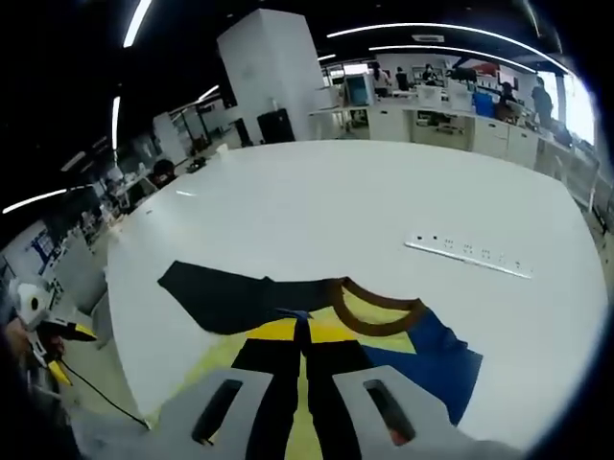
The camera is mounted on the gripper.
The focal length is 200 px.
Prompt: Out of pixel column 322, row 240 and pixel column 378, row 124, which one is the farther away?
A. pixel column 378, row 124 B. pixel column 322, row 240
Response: A

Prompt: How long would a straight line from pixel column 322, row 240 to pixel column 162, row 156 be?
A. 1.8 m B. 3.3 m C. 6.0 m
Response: C

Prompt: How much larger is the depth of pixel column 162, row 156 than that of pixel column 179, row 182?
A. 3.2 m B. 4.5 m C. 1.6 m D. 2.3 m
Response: A

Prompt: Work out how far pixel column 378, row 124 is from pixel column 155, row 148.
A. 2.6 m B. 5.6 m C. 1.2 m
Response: B

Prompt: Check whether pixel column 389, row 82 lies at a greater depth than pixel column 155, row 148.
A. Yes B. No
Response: B

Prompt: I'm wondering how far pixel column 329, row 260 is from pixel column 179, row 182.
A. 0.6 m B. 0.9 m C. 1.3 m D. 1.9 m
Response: C

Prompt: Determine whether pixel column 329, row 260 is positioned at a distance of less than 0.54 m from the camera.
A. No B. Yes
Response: B

